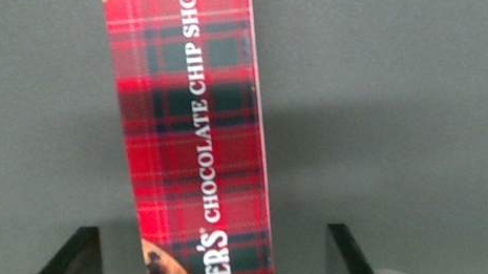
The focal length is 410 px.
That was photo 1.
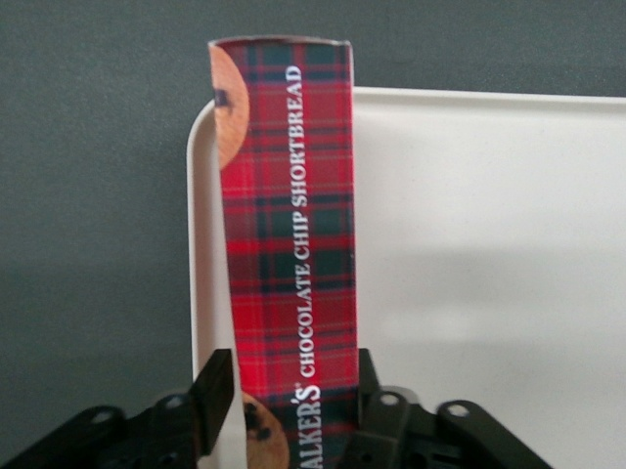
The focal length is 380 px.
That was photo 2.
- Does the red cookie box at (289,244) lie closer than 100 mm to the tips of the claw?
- yes
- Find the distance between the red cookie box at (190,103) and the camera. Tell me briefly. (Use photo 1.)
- Close to 118 mm.
